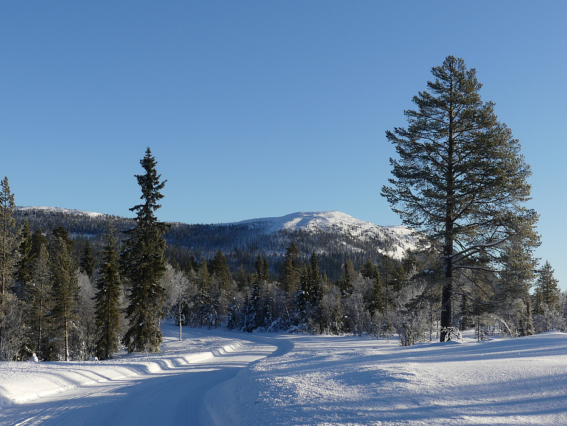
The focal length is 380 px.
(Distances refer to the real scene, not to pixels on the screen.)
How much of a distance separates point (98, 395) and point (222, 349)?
26.5 m

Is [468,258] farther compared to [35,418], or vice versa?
[468,258]

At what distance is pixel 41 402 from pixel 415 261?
16.2 metres

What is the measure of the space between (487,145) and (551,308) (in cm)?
5505

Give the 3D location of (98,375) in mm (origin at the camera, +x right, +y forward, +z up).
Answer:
(-7595, 15436, -6650)

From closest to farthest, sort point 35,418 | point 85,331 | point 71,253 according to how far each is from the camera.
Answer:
1. point 35,418
2. point 85,331
3. point 71,253

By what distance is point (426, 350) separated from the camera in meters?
11.6

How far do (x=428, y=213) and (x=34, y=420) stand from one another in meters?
15.1

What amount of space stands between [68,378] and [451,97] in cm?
1922

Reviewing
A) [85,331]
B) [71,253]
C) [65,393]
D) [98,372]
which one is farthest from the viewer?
[71,253]

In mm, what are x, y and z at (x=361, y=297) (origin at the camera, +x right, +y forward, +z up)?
(11292, 54009, -12211)

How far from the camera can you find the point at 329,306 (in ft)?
201

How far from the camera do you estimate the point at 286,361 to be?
14.4m

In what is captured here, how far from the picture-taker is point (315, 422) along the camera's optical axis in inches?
245

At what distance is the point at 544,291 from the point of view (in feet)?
204

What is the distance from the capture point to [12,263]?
28809 millimetres

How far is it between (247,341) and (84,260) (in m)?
32.3

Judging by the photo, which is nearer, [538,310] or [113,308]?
[113,308]

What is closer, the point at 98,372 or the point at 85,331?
the point at 98,372

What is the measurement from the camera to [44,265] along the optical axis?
34.7m

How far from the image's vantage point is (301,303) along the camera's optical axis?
64107mm

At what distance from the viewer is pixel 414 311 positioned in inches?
752

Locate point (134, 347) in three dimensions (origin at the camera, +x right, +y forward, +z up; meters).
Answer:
(-11.93, 30.18, -10.77)
